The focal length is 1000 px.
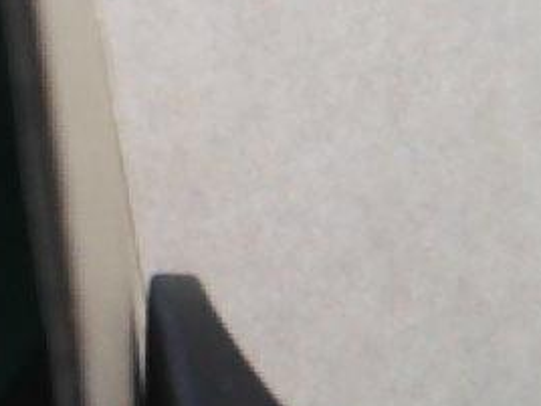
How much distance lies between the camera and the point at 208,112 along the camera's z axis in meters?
0.181

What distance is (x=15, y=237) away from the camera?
171mm

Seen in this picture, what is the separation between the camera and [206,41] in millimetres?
178

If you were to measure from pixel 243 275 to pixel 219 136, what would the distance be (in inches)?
1.07

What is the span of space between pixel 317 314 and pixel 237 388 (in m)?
0.109

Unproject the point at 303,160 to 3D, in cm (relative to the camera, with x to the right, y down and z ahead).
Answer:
(0.6, -0.8, 19.3)

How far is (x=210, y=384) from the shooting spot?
0.092 meters

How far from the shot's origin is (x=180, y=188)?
0.181m

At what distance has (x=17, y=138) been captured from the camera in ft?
0.550

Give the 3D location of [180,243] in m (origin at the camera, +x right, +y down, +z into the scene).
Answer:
(-0.016, 0.007, 0.183)

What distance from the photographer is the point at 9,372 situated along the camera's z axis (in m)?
0.175

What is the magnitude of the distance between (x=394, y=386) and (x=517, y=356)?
0.105ft

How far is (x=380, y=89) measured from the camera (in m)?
0.199

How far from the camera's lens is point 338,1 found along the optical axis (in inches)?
7.51

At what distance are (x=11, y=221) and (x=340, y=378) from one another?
75mm

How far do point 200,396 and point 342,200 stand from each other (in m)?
0.112

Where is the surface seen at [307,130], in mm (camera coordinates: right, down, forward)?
(7, -14, 192)

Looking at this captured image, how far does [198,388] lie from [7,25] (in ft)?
0.302
